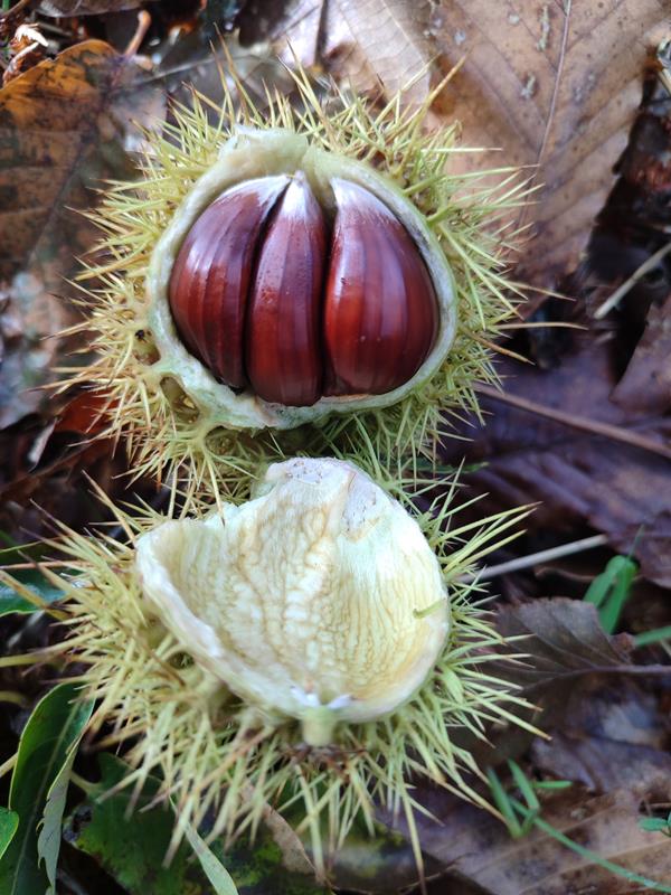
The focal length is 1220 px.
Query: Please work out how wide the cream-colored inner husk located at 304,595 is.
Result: The width across the cream-colored inner husk located at 304,595 works out to 5.2 cm.
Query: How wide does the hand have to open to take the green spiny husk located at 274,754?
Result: Edge to edge, the green spiny husk located at 274,754 spans 6.5 cm.
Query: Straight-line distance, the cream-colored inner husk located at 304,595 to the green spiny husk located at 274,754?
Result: In the real scene, the cream-colored inner husk located at 304,595 and the green spiny husk located at 274,754 are separated by 3.5 cm, point to point.
